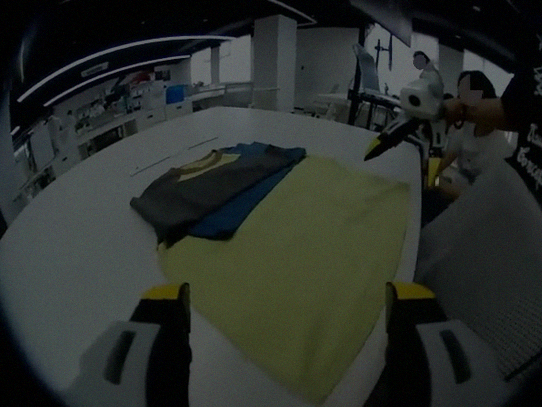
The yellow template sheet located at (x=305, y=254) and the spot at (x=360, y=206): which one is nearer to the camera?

the yellow template sheet located at (x=305, y=254)

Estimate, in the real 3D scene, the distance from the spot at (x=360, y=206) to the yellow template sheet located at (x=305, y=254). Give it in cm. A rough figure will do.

13 centimetres

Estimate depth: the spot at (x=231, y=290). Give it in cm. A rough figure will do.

18 centimetres

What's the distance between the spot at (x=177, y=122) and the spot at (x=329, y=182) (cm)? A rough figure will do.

87 centimetres

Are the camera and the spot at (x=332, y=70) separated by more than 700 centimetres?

nope

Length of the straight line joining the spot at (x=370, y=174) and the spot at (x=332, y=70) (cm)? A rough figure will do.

503 centimetres

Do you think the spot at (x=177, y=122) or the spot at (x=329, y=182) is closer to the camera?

the spot at (x=329, y=182)

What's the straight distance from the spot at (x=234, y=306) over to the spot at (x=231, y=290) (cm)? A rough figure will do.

2 centimetres

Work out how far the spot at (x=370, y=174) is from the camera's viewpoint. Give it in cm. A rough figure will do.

36 centimetres

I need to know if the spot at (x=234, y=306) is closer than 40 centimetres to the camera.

yep

